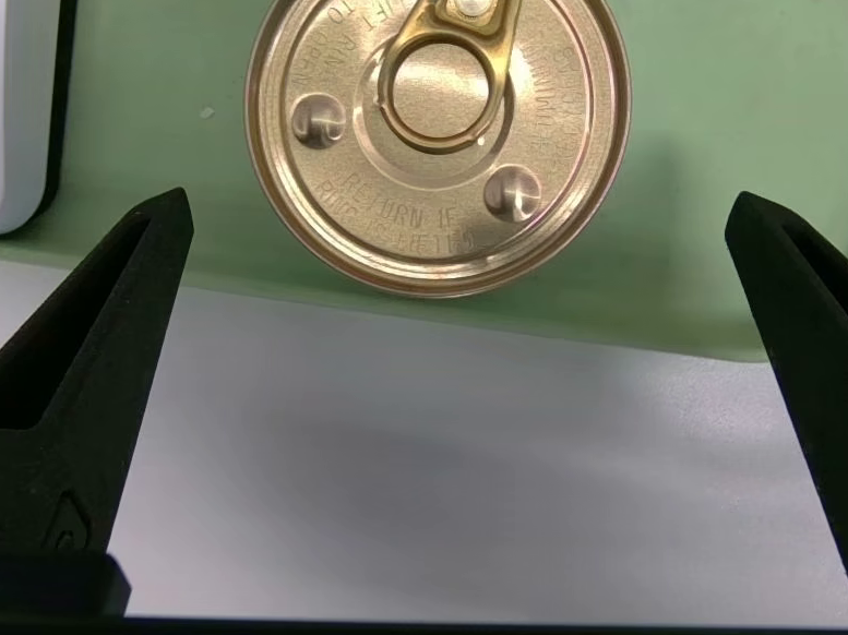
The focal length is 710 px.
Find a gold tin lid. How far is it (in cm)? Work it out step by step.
Location: (440, 102)
Edge pixels: (247, 103), (629, 103)
Span in pixels = 629 − 247 = 382 px
True span ≈ 6.4 cm
Distance from the camera = focal length × true span / span in pixels = 710 × 6.4 / 382 = 11.9 cm
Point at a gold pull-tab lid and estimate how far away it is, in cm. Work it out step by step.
Location: (464, 14)
Edge pixels: (395, 37), (510, 57)
Span in pixels = √((510 − 395)² + (57 − 37)²) = 117 px
True span ≈ 1.9 cm
Distance from the camera = focal length × true span / span in pixels = 710 × 1.9 / 117 = 11.5 cm
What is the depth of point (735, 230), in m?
0.115
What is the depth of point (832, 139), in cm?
14.5
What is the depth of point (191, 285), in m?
0.163
